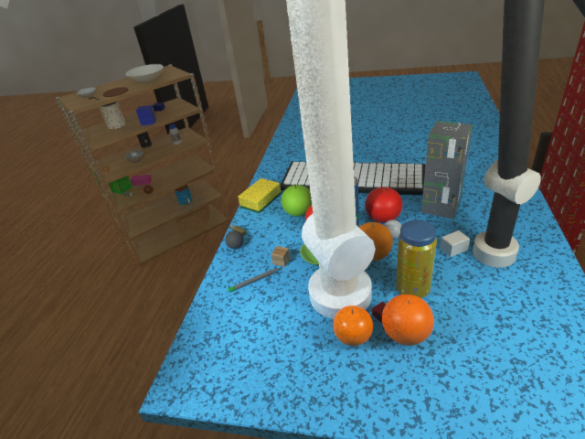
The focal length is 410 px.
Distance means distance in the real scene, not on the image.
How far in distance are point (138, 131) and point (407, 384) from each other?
1564 millimetres

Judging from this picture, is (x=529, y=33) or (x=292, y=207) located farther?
(x=292, y=207)

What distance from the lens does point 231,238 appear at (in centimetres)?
86.1

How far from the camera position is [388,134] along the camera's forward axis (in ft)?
4.063

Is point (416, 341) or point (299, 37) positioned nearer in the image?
point (299, 37)

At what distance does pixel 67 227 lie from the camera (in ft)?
7.930

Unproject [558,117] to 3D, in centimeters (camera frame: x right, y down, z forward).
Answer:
(113.5, -43.4, 174.5)

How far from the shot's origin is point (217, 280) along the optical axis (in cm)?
81.4

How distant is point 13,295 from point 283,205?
1747mm

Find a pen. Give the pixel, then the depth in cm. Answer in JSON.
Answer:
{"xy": [252, 280], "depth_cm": 79.2}

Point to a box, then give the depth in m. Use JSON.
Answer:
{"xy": [445, 168], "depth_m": 0.826}

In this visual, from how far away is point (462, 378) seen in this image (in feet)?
1.946

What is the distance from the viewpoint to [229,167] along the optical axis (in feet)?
9.122

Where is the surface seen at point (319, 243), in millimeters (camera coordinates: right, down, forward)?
(42, 38, 638)

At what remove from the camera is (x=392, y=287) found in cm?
74.7

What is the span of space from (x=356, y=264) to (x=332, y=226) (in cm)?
8.3

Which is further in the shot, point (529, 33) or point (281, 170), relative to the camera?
point (281, 170)

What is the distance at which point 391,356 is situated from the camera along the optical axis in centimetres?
63.5

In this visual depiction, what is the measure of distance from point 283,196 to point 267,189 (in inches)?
3.38

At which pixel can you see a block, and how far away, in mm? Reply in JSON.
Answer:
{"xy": [454, 243], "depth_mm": 777}
